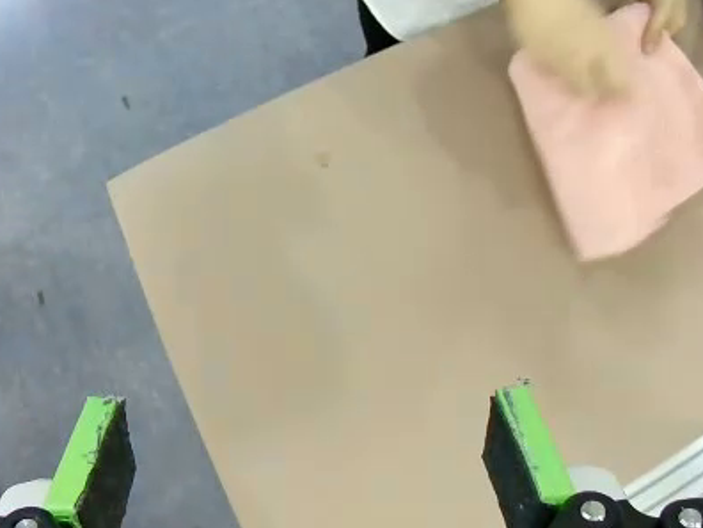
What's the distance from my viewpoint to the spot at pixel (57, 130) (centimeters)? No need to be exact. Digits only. 177
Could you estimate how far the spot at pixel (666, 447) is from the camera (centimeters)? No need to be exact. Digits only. 66
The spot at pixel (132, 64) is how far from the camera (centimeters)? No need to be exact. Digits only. 181
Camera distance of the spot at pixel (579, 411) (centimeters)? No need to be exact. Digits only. 68
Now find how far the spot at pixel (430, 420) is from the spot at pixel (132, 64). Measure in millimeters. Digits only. 1555
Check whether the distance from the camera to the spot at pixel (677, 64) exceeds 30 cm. yep
